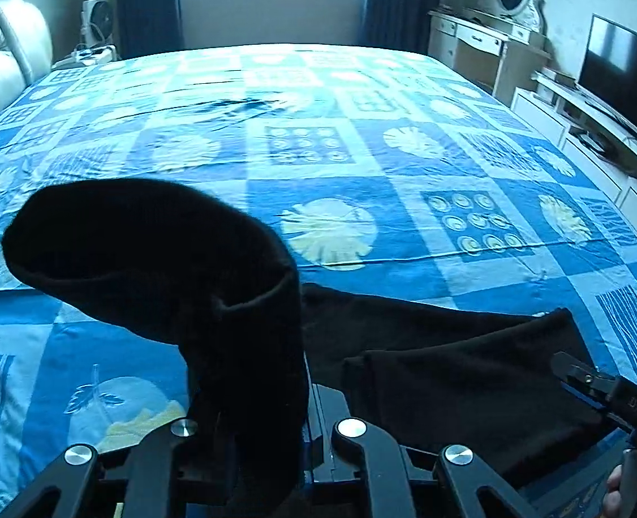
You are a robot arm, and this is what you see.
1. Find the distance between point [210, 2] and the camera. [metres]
Approximately 2.237 metres.
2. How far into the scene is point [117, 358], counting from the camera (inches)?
Approximately 11.0 inches.
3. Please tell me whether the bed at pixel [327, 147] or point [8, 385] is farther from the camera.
The bed at pixel [327, 147].
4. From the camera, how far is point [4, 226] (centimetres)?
Approximately 39.6 centimetres.
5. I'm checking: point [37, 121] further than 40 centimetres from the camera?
Yes.
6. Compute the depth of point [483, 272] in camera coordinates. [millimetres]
Approximately 416 millimetres.
